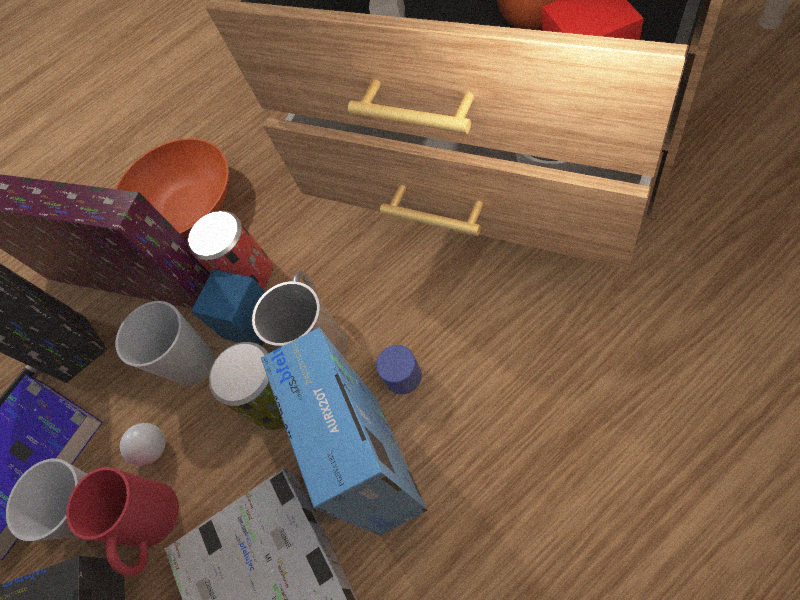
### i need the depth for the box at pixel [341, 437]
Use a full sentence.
The camera sees the box at pixel [341, 437] at a depth of 0.464m.

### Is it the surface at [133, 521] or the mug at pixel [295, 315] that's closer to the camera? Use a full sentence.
When the surface at [133, 521] and the mug at pixel [295, 315] are compared by distance to the camera, the closer is the surface at [133, 521].

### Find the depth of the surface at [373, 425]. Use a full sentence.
In camera coordinates, the surface at [373, 425] has a depth of 0.539m.

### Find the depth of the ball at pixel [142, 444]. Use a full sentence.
The ball at pixel [142, 444] has a depth from the camera of 0.688m.

